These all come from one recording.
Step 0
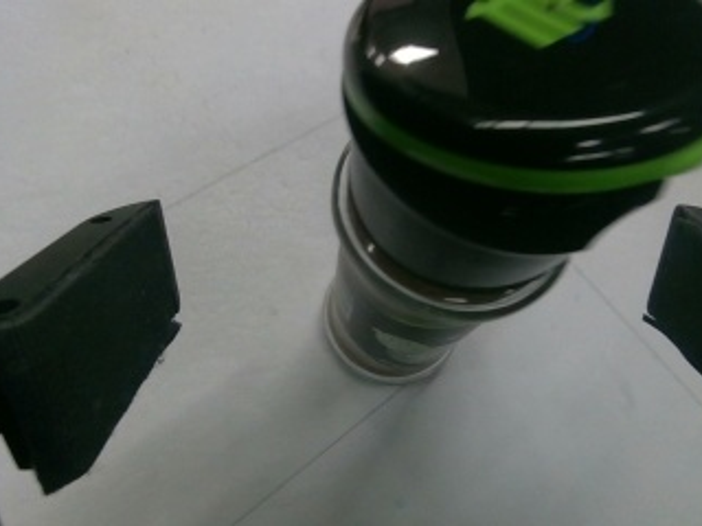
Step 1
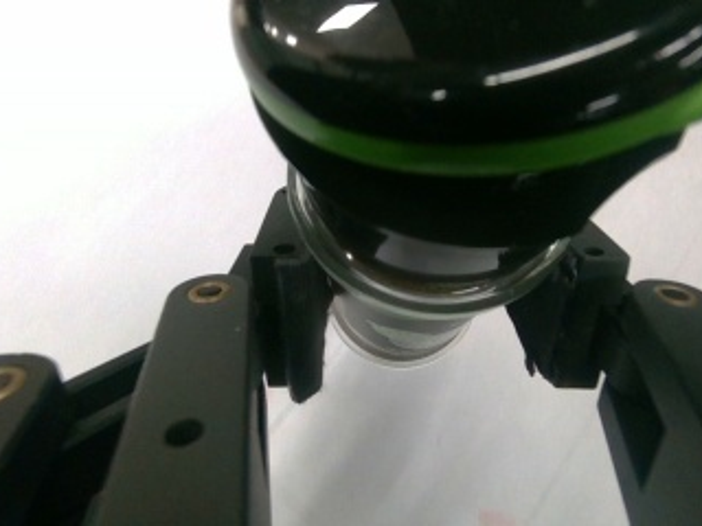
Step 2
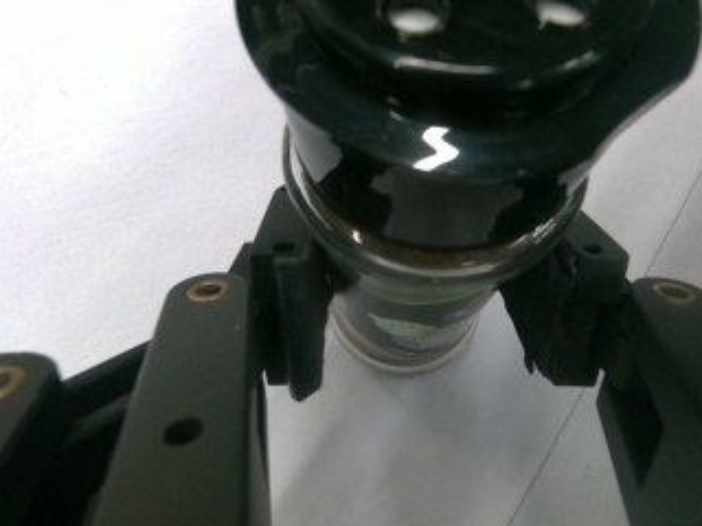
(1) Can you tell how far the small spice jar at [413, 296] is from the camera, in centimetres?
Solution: Approximately 5.8 centimeters.
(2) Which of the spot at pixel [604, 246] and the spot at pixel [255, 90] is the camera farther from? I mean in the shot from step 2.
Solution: The more distant is the spot at pixel [255, 90].
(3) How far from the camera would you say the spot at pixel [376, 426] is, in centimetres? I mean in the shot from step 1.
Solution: Somewhere near 17.2 centimeters.
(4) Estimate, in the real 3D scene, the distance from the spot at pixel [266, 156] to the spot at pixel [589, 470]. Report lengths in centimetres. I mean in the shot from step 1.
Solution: Somewhere around 18.0 centimeters.
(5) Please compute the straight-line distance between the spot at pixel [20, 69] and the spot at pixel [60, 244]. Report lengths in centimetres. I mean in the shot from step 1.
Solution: roughly 9.1 centimeters
